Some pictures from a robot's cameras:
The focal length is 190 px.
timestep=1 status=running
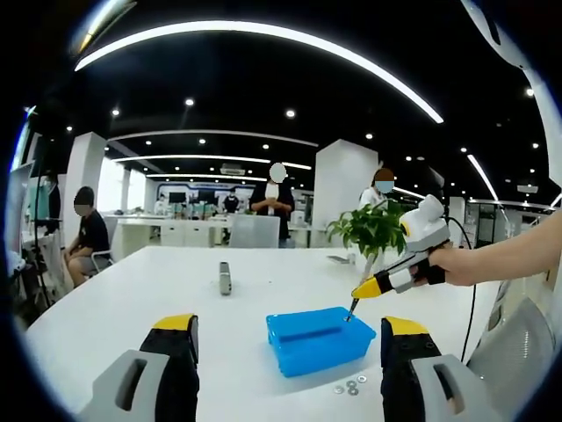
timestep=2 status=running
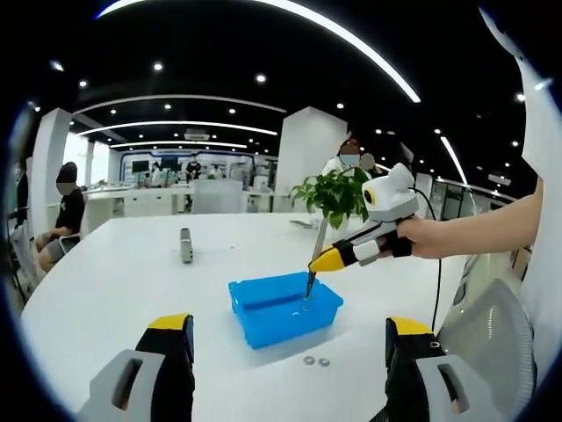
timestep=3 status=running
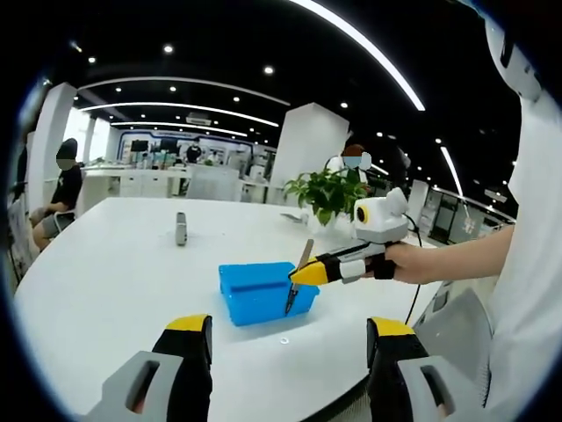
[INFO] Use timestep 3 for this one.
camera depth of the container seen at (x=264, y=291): 0.4 meters
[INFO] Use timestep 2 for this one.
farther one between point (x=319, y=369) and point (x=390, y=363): point (x=319, y=369)
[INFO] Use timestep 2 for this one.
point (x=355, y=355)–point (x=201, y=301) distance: 0.3 meters
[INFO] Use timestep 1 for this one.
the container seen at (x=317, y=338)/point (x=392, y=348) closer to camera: point (x=392, y=348)
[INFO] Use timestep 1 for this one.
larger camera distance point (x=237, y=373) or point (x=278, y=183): point (x=278, y=183)
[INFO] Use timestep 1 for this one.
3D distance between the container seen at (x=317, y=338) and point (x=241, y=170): 5.2 meters
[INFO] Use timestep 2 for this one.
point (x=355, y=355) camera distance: 0.2 meters
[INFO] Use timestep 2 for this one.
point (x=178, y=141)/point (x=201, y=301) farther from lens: point (x=178, y=141)
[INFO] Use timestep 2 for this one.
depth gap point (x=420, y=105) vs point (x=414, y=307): 1.6 meters
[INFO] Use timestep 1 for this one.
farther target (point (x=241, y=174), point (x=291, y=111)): point (x=241, y=174)
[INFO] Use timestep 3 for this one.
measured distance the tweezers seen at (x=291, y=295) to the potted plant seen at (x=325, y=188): 0.6 meters
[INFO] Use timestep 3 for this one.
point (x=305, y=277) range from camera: 0.2 meters
